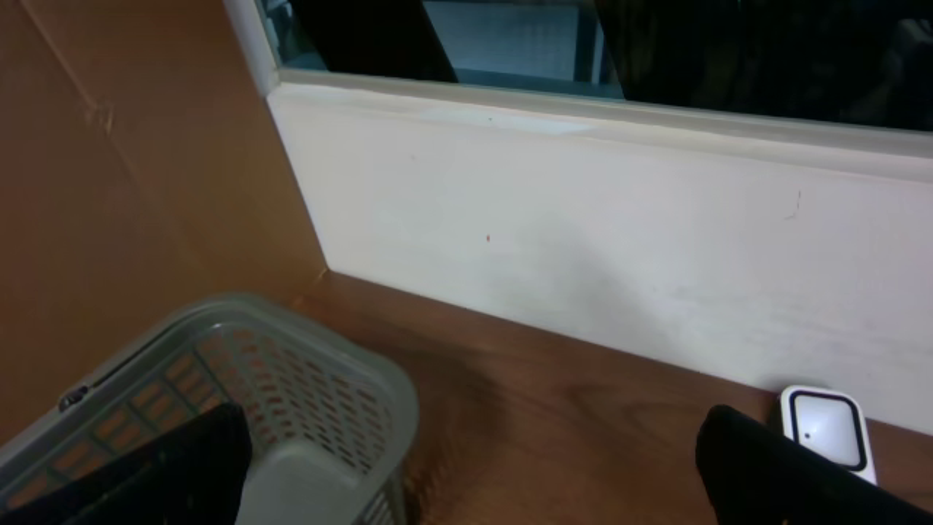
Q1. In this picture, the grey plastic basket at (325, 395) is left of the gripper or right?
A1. left

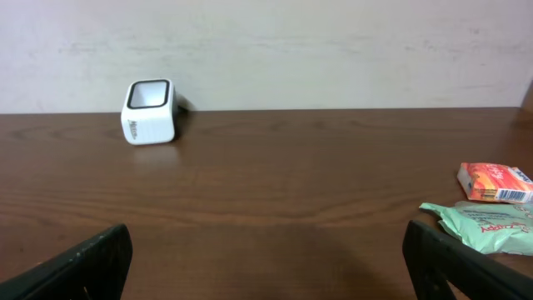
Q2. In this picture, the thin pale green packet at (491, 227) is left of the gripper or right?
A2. right

